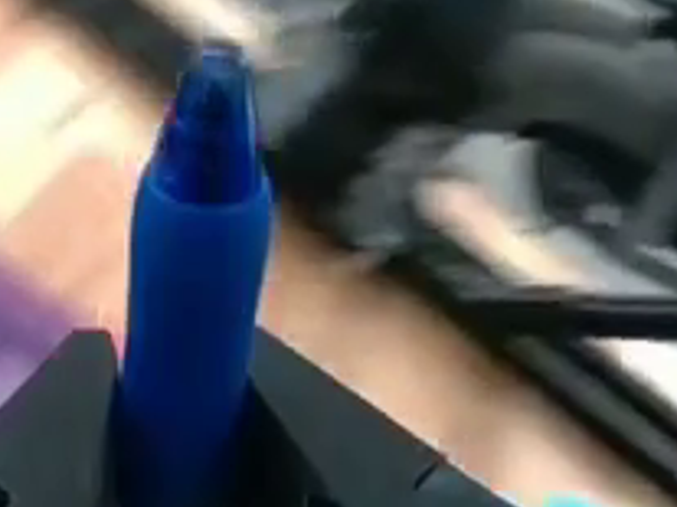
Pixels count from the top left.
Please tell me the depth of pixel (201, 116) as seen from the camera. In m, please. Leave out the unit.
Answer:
0.079
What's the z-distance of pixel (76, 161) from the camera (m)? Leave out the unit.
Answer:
0.562
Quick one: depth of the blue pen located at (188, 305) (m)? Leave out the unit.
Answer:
0.082
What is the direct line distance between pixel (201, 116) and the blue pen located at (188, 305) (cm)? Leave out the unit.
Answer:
1.5
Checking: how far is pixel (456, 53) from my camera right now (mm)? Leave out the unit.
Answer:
609
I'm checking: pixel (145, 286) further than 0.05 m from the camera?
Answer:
Yep
